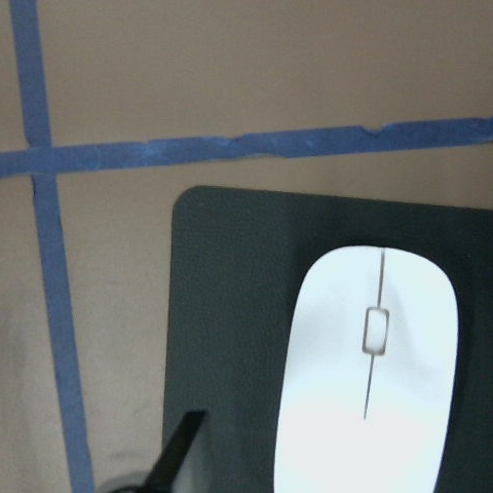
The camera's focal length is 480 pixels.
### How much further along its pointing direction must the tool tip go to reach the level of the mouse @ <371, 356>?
1.2 centimeters

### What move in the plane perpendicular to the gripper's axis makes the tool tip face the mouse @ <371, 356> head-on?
0.7 centimeters to the right, then 1.7 centimeters up

